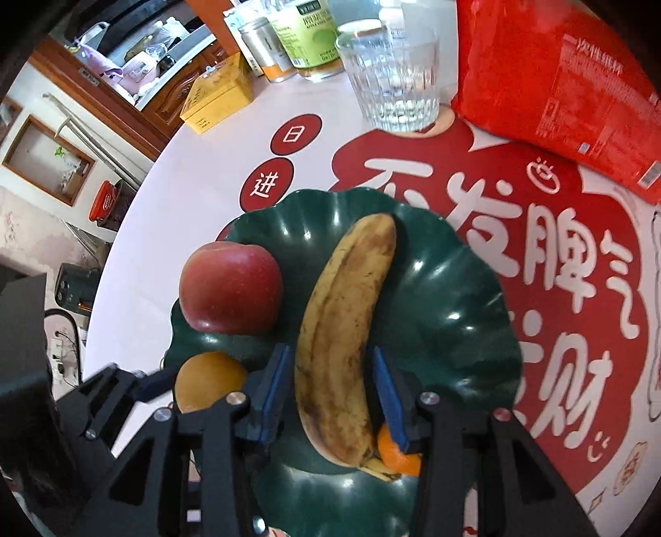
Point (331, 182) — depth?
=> 7.6 in
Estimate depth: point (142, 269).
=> 9.9 in
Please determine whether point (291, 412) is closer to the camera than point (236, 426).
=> nope
